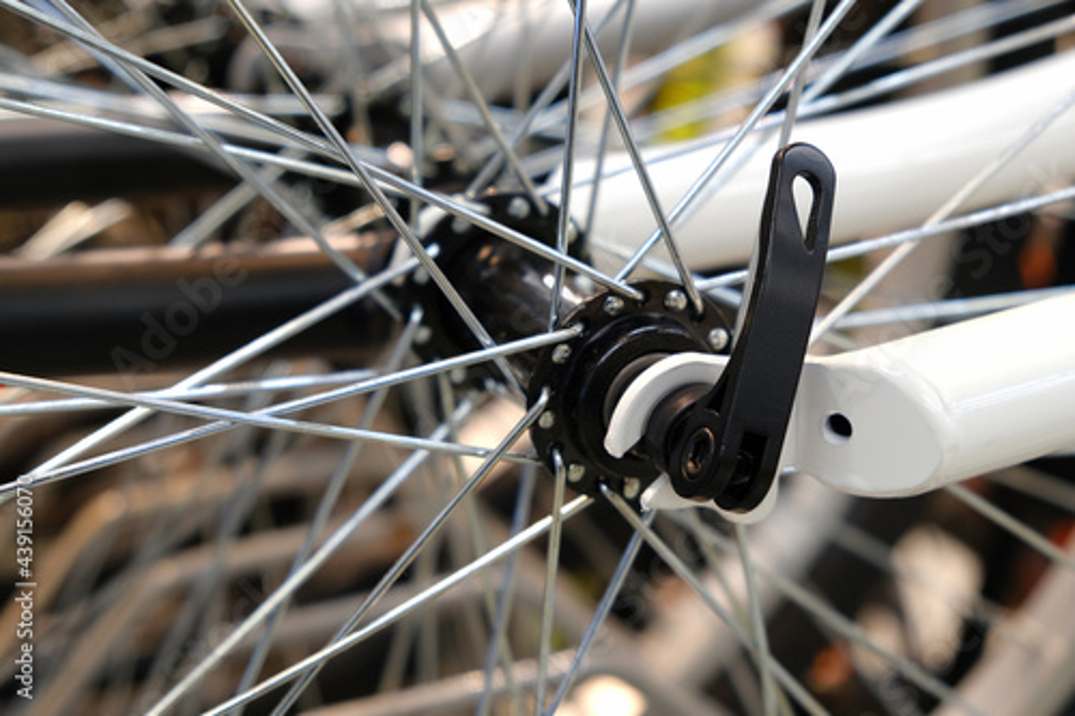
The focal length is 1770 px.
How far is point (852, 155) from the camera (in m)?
0.440
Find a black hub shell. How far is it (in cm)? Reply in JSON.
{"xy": [609, 377], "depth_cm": 34.7}
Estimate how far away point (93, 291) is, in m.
0.394
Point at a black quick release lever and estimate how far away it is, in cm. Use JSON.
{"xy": [762, 351], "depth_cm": 31.2}
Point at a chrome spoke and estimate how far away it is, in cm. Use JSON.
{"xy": [418, 549], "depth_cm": 36.0}
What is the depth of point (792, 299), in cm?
31.4
